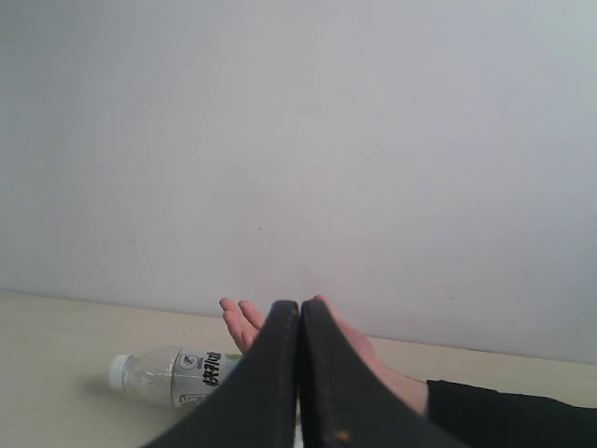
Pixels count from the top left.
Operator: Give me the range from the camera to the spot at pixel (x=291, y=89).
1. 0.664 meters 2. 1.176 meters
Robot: 1.
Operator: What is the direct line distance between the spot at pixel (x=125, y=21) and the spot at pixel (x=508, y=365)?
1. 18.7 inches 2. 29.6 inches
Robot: 2.
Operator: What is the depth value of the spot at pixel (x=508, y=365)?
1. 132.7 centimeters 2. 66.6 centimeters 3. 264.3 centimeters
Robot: 2.
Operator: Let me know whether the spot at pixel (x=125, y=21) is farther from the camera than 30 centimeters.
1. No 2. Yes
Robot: 2.
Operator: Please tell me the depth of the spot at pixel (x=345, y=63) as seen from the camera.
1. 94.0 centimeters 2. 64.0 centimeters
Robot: 2.
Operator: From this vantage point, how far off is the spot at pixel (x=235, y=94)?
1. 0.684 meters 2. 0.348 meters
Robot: 1.
